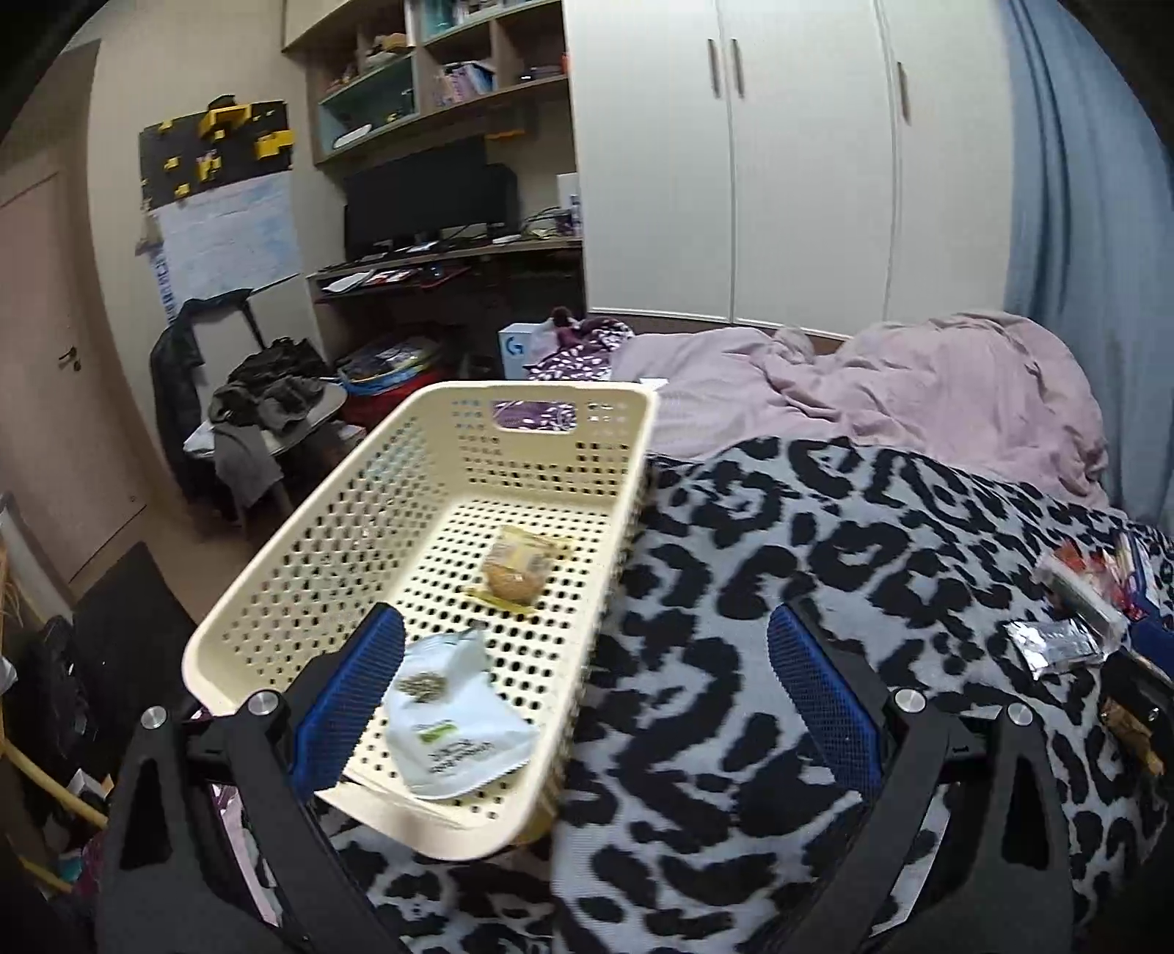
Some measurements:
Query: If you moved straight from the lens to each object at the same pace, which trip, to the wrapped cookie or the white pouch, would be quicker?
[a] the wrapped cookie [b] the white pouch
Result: [b]
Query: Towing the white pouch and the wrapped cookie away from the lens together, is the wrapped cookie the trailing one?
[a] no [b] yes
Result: [a]
